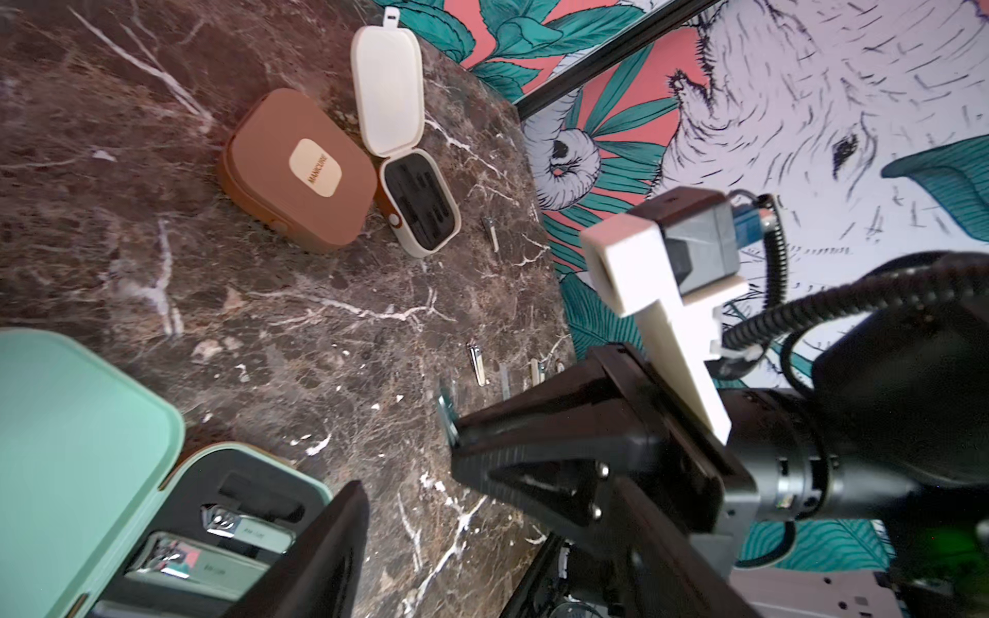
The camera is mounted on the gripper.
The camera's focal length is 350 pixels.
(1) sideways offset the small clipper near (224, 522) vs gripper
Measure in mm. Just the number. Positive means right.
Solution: -154
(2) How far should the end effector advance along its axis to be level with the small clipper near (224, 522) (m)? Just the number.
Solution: 0.064
